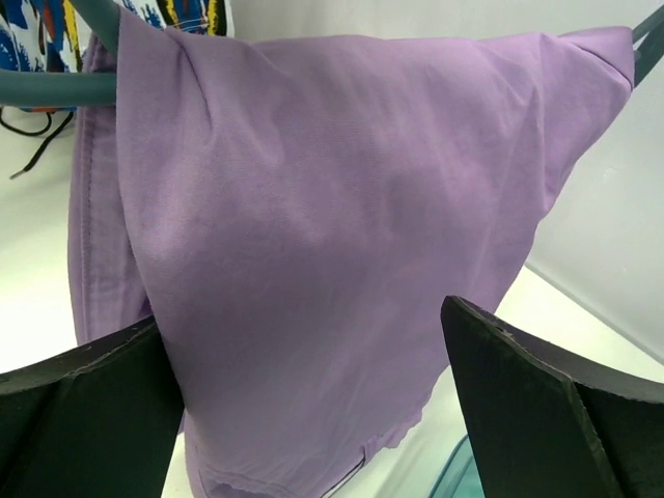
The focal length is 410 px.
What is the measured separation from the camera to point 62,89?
93 millimetres

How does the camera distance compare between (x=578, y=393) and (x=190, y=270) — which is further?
(x=190, y=270)

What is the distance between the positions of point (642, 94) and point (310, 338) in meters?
0.535

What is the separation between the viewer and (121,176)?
0.096 metres

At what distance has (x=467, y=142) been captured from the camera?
16.7 centimetres

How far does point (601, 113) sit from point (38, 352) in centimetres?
48.2

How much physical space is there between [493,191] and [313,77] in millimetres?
100

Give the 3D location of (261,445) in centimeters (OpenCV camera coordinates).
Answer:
(-2.6, 7.1, 14.9)

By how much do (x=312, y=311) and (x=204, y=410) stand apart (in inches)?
1.70

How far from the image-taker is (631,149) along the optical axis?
0.495 meters

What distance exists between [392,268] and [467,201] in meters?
0.047

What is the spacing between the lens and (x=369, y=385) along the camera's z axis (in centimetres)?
18.2

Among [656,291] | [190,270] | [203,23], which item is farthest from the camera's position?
[656,291]

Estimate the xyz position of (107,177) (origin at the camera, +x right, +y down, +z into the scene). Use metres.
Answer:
(-0.057, -0.019, 0.103)

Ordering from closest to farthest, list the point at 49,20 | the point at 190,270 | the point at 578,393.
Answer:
the point at 578,393 < the point at 190,270 < the point at 49,20

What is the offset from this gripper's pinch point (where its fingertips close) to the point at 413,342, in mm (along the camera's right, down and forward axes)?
(42, 22, 41)

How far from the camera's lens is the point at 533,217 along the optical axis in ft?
0.684

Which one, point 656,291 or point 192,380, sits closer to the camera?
point 192,380

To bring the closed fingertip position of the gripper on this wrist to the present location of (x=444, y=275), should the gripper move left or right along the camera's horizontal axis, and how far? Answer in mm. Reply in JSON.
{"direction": "right", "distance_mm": 53}

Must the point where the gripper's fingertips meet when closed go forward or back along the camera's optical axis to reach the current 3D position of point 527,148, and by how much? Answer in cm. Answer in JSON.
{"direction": "forward", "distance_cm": 3.8}

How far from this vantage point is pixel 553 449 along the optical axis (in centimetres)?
7.8

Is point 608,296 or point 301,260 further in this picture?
point 608,296

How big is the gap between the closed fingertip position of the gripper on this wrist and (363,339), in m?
0.022

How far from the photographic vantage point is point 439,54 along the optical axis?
0.534 feet

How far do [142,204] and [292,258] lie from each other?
0.041m

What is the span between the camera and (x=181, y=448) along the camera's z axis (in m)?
0.358

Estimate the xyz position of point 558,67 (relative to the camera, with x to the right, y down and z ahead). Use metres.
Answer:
(0.106, -0.087, 0.189)
